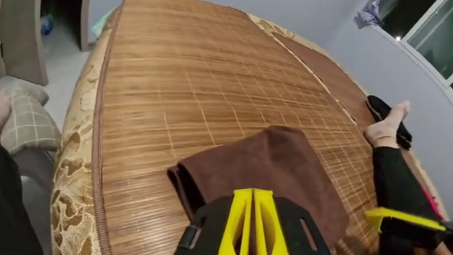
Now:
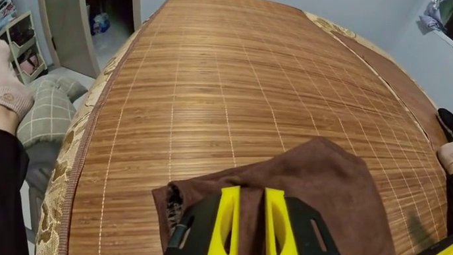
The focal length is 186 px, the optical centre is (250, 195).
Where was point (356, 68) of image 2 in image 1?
[294, 68]
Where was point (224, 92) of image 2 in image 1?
[198, 98]
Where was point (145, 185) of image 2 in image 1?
[159, 167]
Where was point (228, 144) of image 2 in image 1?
[209, 137]
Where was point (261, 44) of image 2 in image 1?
[216, 53]
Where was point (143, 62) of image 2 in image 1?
[125, 72]
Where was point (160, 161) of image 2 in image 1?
[165, 150]
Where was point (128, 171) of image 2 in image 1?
[144, 159]
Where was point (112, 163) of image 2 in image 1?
[128, 154]
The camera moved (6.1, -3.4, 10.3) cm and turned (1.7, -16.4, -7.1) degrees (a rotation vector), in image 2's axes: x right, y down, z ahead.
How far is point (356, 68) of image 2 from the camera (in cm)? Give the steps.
Same point in image 1: (294, 68)
Lens distortion: too large to triangulate
Depth ≈ 52.5 cm
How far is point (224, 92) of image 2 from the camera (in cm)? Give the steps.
Same point in image 1: (198, 98)
Lens distortion: too large to triangulate
Depth ≈ 27.7 cm
